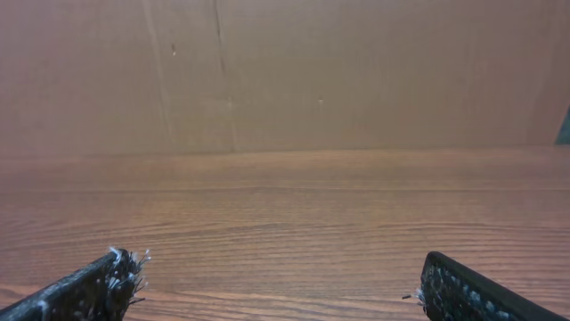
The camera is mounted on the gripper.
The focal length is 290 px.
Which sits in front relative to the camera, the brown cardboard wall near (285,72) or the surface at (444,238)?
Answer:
The surface at (444,238) sits closer.
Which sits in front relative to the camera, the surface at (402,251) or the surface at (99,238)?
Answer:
The surface at (402,251) sits closer.
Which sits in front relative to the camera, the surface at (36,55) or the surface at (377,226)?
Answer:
The surface at (377,226) sits closer.
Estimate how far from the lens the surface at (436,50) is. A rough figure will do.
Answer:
Close to 53 centimetres.
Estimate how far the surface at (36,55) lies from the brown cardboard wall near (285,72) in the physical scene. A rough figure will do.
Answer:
The distance is about 53 centimetres.
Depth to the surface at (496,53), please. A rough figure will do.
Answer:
The depth is 52 centimetres.
